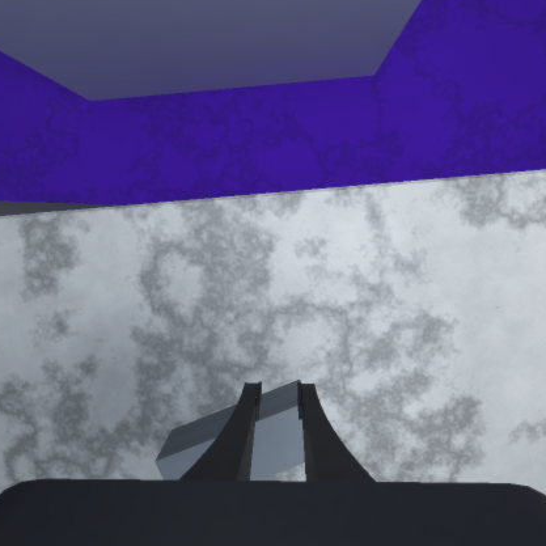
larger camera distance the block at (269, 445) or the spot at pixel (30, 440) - The spot at pixel (30, 440).
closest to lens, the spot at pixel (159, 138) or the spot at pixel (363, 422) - The spot at pixel (363, 422).
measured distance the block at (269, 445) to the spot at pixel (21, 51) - 886 mm.
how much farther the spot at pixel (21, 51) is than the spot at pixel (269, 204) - 473 mm.
